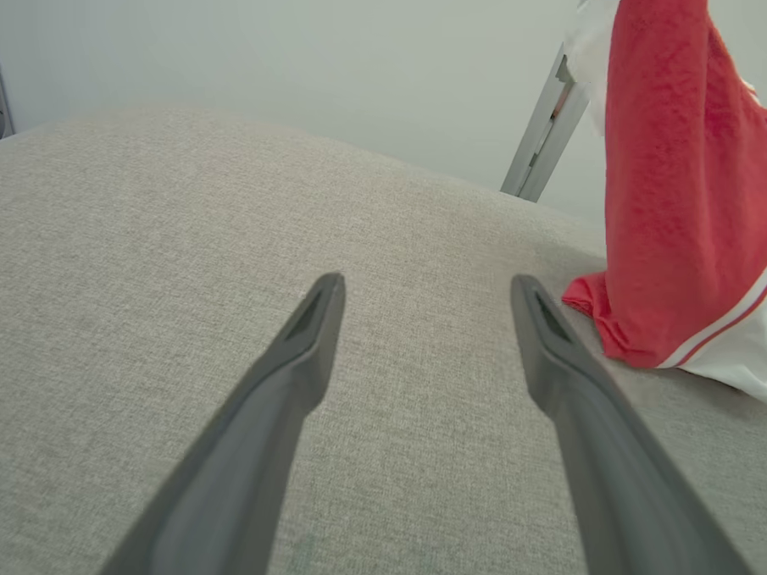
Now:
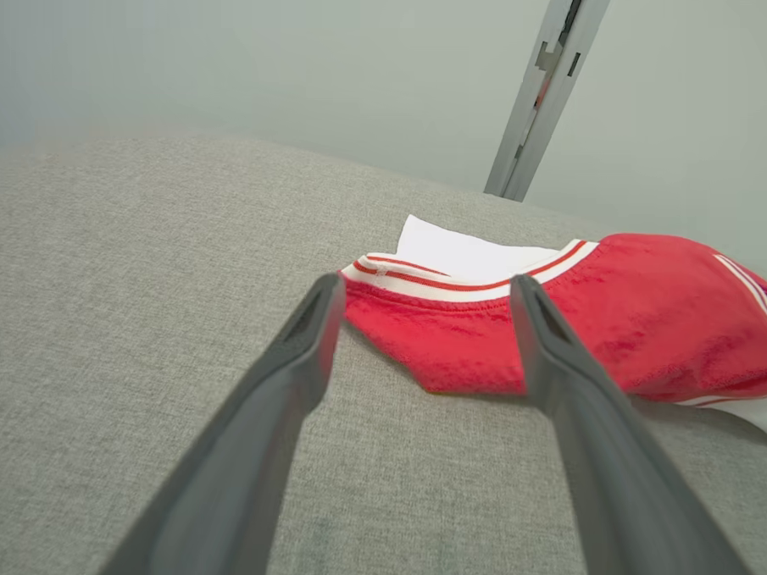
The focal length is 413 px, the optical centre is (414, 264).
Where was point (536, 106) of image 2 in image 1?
[553, 118]
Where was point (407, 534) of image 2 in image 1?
[425, 450]
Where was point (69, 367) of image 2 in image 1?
[145, 297]
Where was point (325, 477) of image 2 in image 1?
[359, 400]
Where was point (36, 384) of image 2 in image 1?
[118, 307]
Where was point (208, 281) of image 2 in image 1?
[258, 240]
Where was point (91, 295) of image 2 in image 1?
[160, 243]
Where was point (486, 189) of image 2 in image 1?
[502, 189]
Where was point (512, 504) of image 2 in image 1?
[514, 438]
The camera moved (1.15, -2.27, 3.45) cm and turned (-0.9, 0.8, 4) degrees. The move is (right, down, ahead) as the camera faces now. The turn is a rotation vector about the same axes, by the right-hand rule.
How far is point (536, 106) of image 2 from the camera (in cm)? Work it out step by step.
Same point in image 1: (553, 118)
Lens distortion: small
With the camera's turn undone = (553, 118) rotated by (0.9, -0.8, -4) degrees = (537, 102)
Disparity in y = 102 - 106 = -4 px, too small to triangulate
Depth by eye ≈ 67.4 cm
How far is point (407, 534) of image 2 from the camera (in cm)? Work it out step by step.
Same point in image 1: (425, 450)
Lens distortion: small
With the camera's turn undone = (425, 450) rotated by (0.9, -0.8, -4) degrees = (432, 441)
Disparity in y = 441 - 534 = -93 px
Pixels from centre = 441 - 264 = 177 px
Depth = (focal length · move down - pixels from centre · move ahead) / disparity = (413 · (-2.27) - 177 · 3.45) / (-93) = (-937.51 - 610.65) / (-93) = -1548.16 / (-93) = 16.6 cm
